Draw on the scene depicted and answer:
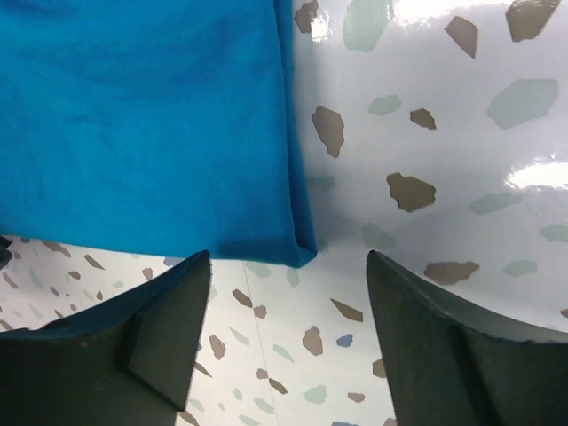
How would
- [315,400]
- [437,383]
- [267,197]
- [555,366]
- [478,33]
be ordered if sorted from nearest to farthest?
[555,366], [437,383], [478,33], [267,197], [315,400]

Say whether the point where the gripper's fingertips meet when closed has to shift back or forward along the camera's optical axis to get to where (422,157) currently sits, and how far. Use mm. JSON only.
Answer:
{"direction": "back", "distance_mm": 18}

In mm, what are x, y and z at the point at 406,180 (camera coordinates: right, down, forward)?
(45, -15, 137)

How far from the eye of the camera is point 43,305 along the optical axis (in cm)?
30.1

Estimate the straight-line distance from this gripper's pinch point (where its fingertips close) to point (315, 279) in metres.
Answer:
0.030

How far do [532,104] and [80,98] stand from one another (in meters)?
0.199

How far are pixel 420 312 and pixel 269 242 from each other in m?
0.088

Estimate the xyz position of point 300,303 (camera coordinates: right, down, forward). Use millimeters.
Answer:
(5, 45, 184)

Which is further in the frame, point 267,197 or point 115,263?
point 115,263

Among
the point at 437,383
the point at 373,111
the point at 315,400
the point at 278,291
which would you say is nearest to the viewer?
the point at 437,383

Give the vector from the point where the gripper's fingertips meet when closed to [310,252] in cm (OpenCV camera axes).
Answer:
(1.0, -0.2, 1.3)

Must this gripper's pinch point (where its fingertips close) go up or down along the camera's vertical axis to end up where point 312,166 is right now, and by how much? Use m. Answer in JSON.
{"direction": "up", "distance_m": 0.040}

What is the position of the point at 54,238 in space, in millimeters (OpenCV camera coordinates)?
(-161, 13, 235)

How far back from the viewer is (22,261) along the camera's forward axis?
284mm

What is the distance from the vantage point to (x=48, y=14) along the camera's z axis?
0.160 metres

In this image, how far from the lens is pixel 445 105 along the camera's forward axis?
12.1 centimetres

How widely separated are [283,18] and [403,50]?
0.045 metres

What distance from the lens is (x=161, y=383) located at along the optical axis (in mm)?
92

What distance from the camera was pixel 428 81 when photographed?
0.393 ft

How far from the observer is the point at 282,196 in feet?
0.494

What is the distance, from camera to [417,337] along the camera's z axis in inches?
3.49

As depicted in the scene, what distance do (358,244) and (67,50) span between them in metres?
0.165

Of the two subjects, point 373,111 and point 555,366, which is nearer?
point 555,366

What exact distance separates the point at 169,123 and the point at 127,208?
0.063 meters

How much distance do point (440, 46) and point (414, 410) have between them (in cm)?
11.1

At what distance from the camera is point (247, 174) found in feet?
0.507

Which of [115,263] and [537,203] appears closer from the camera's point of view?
[537,203]
